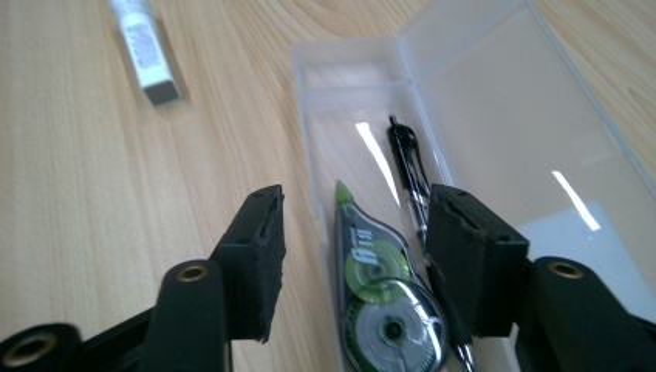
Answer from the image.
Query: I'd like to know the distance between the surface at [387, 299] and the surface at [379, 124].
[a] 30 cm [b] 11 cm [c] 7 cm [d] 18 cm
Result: [b]
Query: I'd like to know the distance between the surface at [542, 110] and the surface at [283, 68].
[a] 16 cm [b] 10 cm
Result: [a]
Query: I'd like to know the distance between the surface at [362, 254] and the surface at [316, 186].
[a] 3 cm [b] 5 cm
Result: [b]
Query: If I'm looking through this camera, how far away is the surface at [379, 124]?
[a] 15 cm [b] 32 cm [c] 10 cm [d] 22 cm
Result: [d]
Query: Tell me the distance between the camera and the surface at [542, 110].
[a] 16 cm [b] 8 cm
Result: [a]
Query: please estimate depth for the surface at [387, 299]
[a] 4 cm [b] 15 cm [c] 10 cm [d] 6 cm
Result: [b]
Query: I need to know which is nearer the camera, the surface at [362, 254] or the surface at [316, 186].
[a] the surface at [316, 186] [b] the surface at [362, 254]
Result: [b]
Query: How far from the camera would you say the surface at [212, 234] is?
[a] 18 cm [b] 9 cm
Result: [a]
